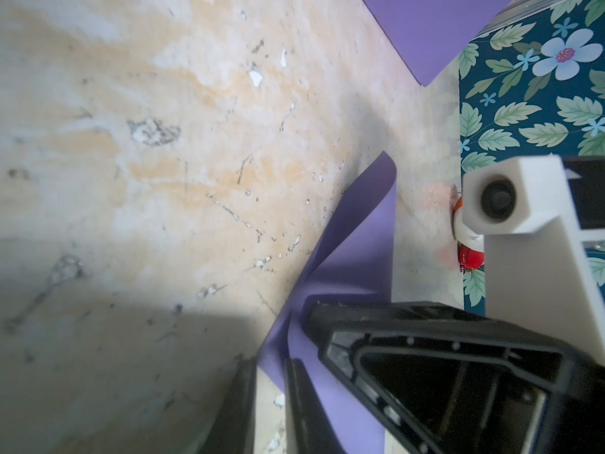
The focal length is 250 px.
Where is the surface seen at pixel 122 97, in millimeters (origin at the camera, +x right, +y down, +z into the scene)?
(-51, -34, 66)

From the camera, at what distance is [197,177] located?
0.276 ft

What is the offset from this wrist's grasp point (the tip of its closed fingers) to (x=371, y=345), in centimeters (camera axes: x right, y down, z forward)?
(3.6, -0.9, 0.4)

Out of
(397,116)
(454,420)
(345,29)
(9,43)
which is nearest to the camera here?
(9,43)

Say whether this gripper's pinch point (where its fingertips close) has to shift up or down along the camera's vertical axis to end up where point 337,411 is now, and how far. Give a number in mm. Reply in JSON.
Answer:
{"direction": "down", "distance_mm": 35}

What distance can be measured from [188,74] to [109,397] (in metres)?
0.094

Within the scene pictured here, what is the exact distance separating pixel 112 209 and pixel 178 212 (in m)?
0.019

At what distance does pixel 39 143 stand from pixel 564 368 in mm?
157

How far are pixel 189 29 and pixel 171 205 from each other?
0.192ft

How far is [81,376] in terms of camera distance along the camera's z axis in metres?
0.056

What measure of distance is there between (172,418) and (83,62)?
9.8 cm

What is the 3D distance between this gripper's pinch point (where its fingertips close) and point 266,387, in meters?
0.016

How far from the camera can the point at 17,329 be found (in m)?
0.048

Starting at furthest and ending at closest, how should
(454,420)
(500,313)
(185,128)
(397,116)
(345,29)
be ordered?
(397,116) → (345,29) → (500,313) → (454,420) → (185,128)

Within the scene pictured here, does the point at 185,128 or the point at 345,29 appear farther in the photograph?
the point at 345,29

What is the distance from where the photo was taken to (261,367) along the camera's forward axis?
4.01 inches

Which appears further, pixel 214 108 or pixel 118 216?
pixel 214 108

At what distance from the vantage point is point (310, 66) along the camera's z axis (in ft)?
0.470

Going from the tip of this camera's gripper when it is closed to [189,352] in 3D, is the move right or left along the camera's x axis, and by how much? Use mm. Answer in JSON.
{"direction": "left", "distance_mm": 26}

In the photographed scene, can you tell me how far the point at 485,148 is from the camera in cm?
64.1

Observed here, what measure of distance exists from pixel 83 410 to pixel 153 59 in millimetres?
93

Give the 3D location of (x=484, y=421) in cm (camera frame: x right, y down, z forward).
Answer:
(6.4, 6.5, 9.7)

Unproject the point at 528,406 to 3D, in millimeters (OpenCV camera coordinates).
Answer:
(71, 54, 89)

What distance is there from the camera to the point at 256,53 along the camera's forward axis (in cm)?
11.0

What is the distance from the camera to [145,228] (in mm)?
70

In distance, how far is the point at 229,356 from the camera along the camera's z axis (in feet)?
0.299
